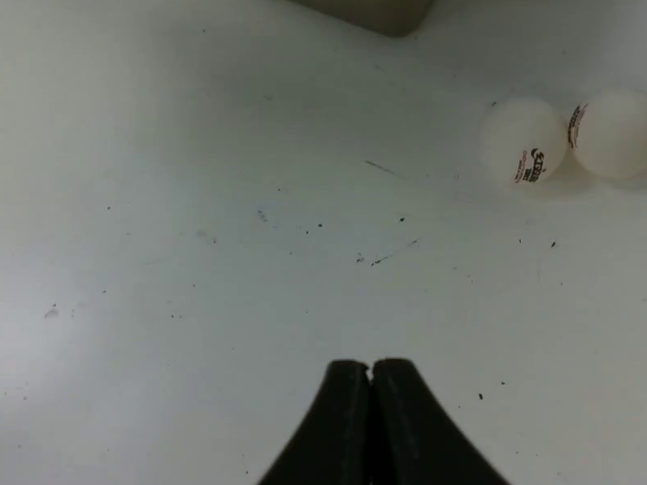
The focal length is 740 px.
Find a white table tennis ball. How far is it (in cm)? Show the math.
Position in the image: (618, 123)
Opposite edges: (615, 178), (619, 90)
Span in the image = √((619 - 615)² + (178 - 90)²) = 88 px
True span ≈ 3.8 cm
Distance from the camera = focal length · true span / span in the image = 740 · 3.8 / 88 = 32.0 cm
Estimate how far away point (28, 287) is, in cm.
36.8
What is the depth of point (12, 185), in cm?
39.0
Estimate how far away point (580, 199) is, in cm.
34.4
